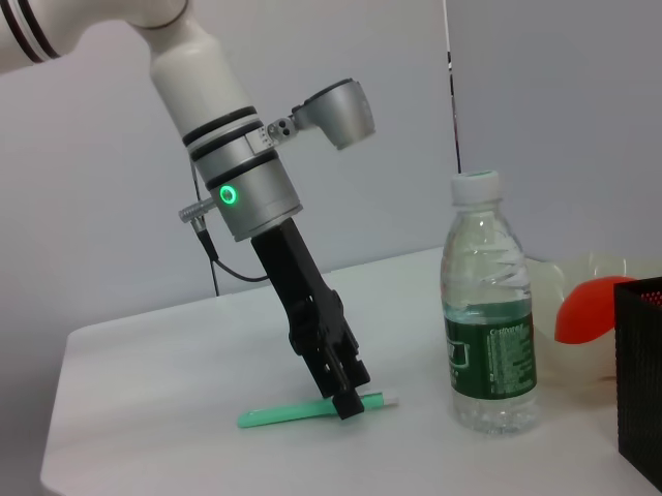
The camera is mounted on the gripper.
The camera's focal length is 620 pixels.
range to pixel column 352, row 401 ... 17.5 inches.
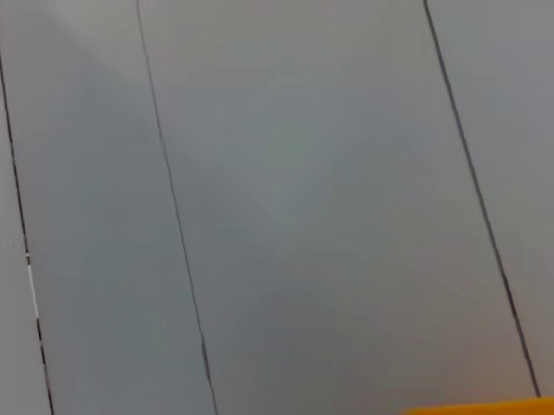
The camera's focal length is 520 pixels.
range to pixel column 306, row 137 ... 24.6 inches.
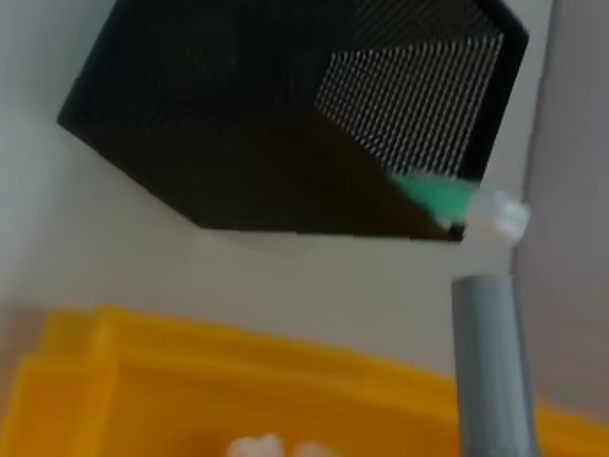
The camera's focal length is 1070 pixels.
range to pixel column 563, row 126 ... 20.2 inches.
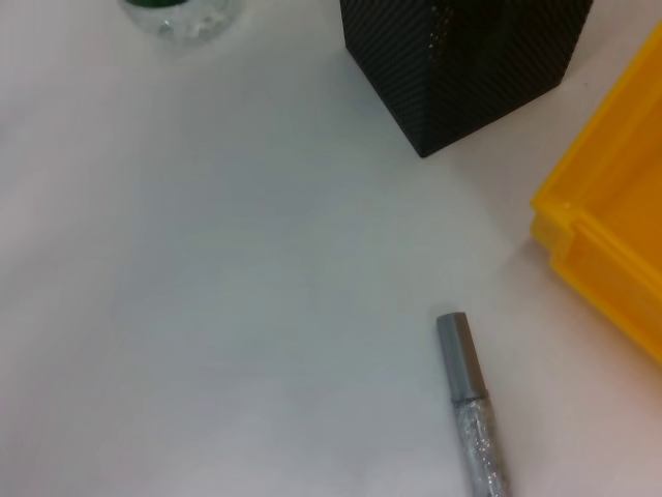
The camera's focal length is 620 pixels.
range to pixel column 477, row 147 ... 10.7 inches.
